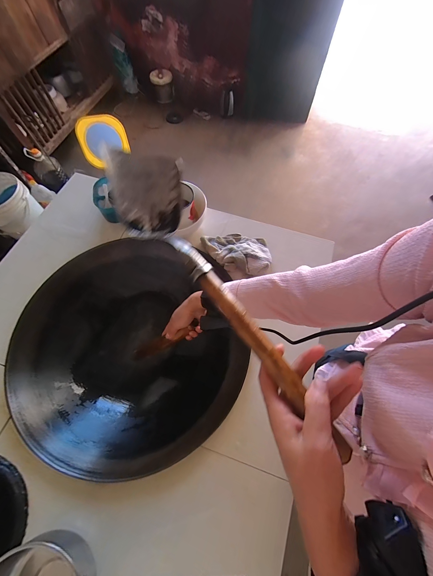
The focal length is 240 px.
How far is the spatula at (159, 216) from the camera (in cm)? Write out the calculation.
Opposite edges: (153, 156), (301, 418)
True size ≈ 34.5 cm
Size in pixels = √((301 − 153)² + (418 − 156)²) = 301 px
Distance = focal length × true size ÷ size in pixels = 240 × 34.5 ÷ 301 = 27.5 cm
